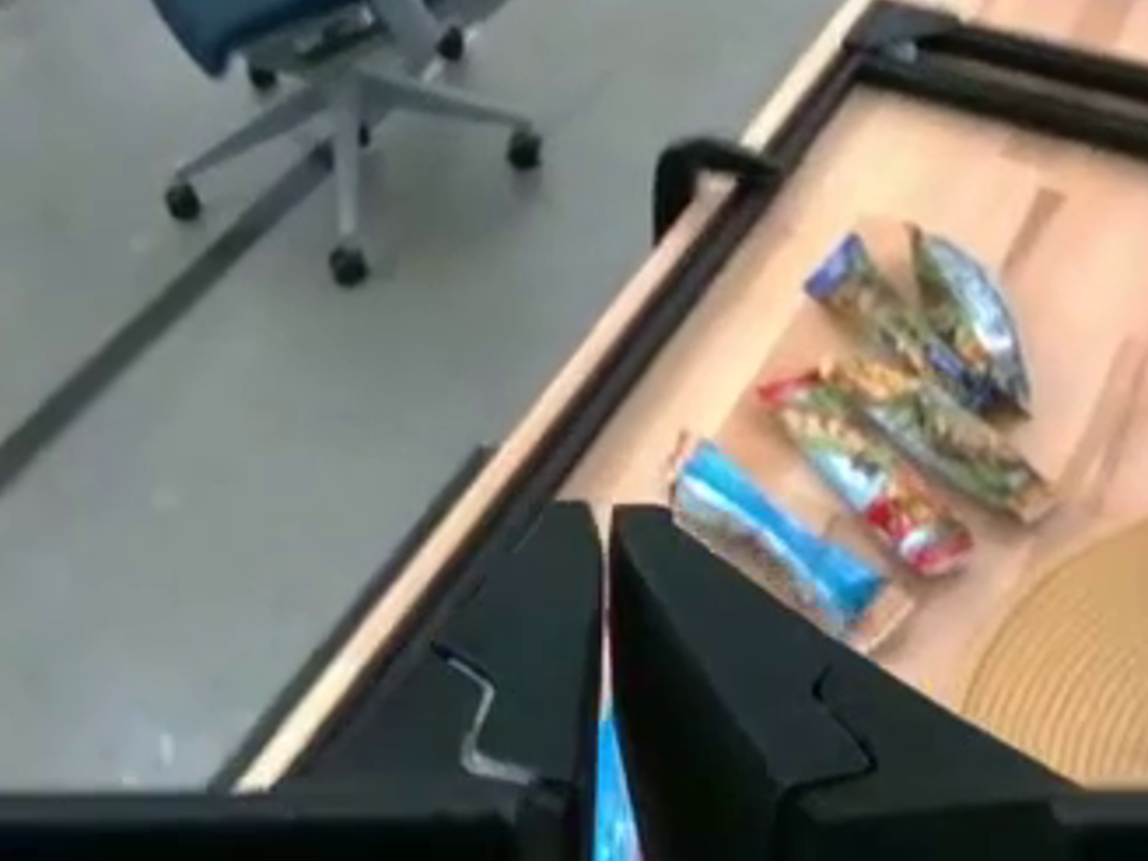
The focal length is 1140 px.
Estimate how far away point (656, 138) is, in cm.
203.8
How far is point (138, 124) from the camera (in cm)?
229.2
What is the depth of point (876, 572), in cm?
54.4
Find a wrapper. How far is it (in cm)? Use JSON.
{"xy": [862, 470], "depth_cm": 55.8}
